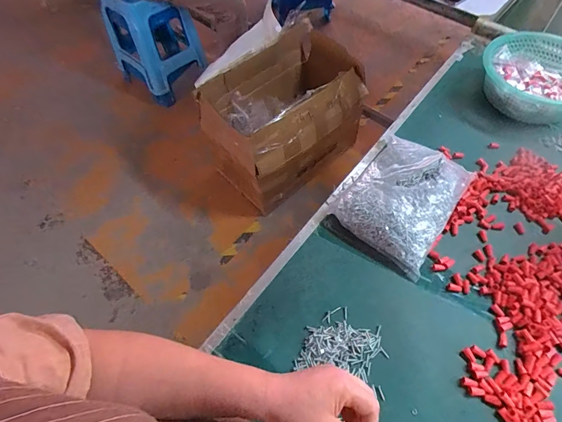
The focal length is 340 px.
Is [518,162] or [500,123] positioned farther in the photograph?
[500,123]

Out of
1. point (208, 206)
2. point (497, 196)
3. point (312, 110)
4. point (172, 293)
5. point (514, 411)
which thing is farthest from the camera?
point (208, 206)

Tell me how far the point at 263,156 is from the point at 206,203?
52.6cm

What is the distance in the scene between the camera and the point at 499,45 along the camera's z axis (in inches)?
32.67

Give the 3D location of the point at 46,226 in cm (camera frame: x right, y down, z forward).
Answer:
(-102.0, 6.2, 163.1)

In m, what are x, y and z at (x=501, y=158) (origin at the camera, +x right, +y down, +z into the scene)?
(0.503, -0.120, 0.735)

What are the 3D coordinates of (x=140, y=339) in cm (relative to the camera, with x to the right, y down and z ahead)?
(-14.7, 13.5, 39.4)

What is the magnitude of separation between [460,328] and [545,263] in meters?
0.213

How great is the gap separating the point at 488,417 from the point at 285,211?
1.140m

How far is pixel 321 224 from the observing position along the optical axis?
69.2 centimetres

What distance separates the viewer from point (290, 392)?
1.175ft

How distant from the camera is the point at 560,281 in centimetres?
58.6

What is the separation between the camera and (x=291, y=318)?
60.4cm

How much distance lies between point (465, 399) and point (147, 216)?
58.50 inches

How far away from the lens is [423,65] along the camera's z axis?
6.723ft

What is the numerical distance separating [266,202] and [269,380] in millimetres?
1157

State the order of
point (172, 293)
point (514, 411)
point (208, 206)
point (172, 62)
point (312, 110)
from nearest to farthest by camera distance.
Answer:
1. point (514, 411)
2. point (312, 110)
3. point (172, 293)
4. point (208, 206)
5. point (172, 62)

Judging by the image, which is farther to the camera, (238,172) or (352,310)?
(238,172)

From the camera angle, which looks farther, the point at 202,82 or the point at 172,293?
the point at 172,293

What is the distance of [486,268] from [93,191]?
1706 millimetres

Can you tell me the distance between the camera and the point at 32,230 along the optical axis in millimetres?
1617

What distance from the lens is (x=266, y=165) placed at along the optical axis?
1268 mm

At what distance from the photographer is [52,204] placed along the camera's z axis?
1706mm
